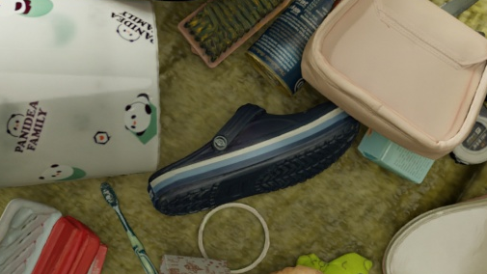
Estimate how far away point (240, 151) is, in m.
0.969
